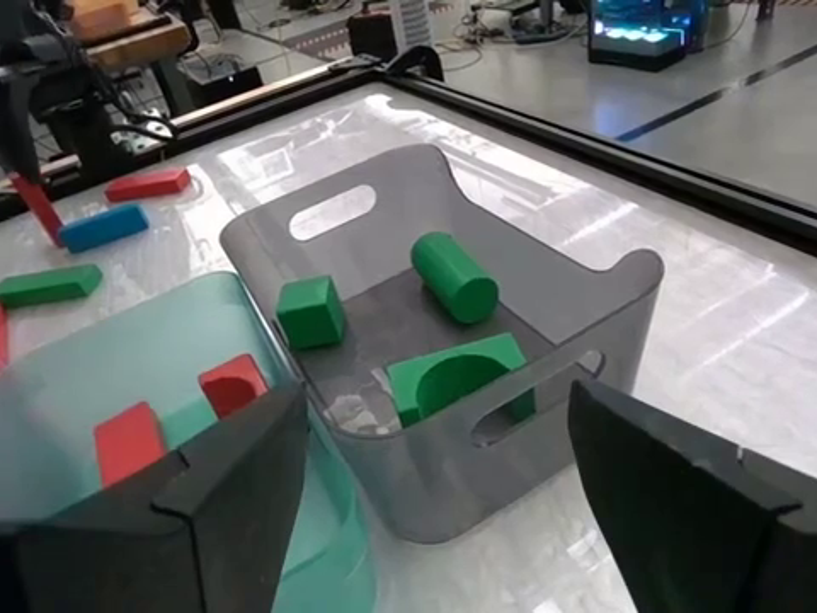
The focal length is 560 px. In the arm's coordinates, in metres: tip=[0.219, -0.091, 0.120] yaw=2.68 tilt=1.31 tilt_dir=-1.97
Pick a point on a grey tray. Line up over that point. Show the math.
Grey tray: pixel (363, 189)
Where the gripper would land: below the picture
Offset right in the picture ~ -0.044 m
Offset up in the picture ~ 0.242 m
Picture right, in the arm's axes = (cos(yaw), sin(yaw)) = (cos(2.68), sin(2.68)) = (-0.895, 0.445)
Picture up, in the arm's axes = (-sin(yaw), cos(yaw)) = (-0.445, -0.895)
Move = offset right * picture right + offset up * picture up = -0.044 * (-0.895, 0.445) + 0.242 * (-0.445, -0.895) = (-0.068, -0.236) m
Goal = tip + move = (0.219, -0.091) + (-0.068, -0.236) = (0.151, -0.327) m
Length of the move = sqrt((-0.068)**2 + (-0.236)**2) = 0.246 m
Lined up to begin with (within 0.02 m)? 0.246 >= 0.02, so no
